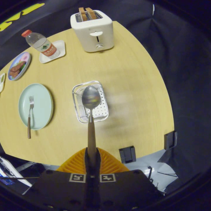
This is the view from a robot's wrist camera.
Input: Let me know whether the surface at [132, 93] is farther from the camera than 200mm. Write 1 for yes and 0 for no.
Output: 1
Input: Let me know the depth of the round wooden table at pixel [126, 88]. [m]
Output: 0.301m or so.
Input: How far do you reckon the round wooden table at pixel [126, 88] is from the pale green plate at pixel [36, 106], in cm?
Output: Around 35.6cm, point to point.
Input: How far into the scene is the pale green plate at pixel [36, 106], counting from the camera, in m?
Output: The pale green plate at pixel [36, 106] sits about 0.306m away.
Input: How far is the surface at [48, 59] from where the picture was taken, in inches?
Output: Depth: 12.3in.
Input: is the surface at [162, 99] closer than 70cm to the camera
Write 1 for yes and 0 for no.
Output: 1
